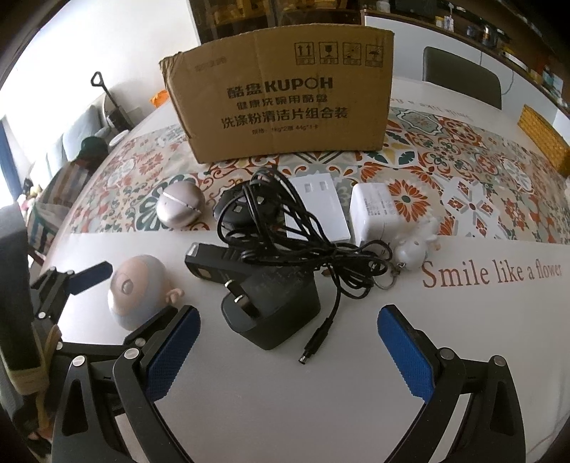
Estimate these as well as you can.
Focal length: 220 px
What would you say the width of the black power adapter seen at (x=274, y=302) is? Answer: approx. 52 mm
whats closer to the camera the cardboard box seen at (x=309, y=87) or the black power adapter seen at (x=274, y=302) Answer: the black power adapter
